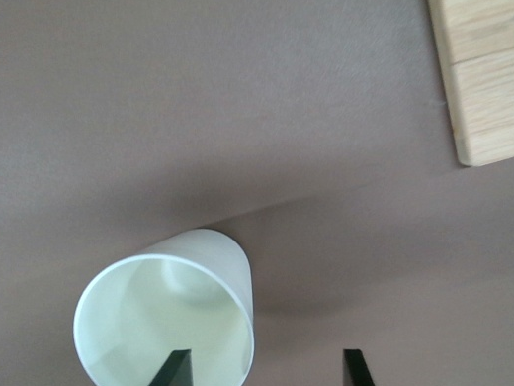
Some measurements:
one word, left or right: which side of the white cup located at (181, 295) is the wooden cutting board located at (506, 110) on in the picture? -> right
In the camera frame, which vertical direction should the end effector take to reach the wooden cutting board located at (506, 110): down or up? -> up
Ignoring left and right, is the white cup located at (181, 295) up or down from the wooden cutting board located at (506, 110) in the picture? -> down
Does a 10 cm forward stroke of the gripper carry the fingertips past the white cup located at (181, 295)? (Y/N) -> Y
